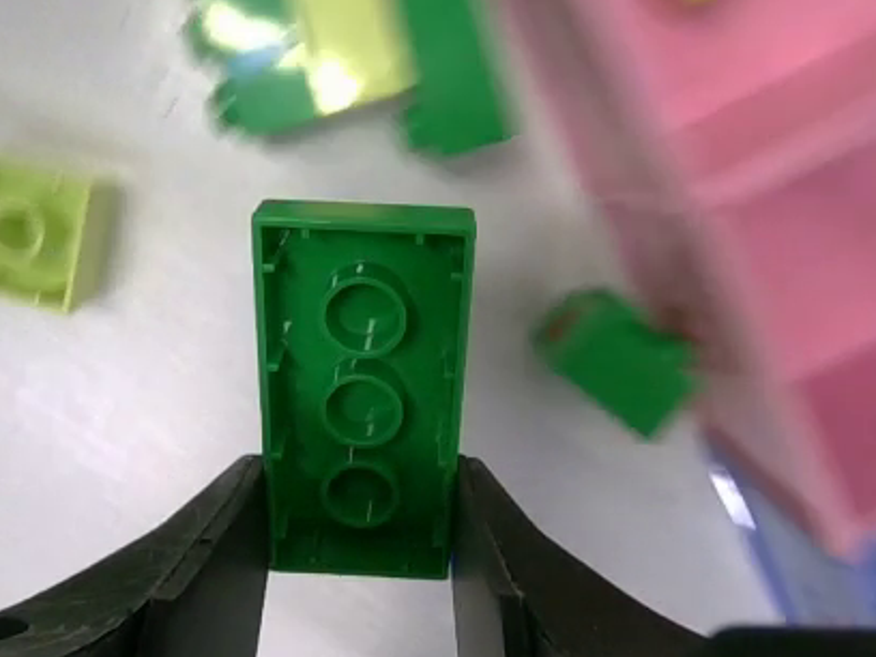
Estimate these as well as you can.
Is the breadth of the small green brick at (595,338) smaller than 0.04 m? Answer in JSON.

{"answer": true}

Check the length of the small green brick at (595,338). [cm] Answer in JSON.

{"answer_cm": 3.8}

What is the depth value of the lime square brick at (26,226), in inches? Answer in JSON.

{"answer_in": 7.4}

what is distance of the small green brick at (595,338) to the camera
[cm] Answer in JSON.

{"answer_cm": 19.0}

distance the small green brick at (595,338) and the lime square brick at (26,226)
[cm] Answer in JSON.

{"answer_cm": 13.0}

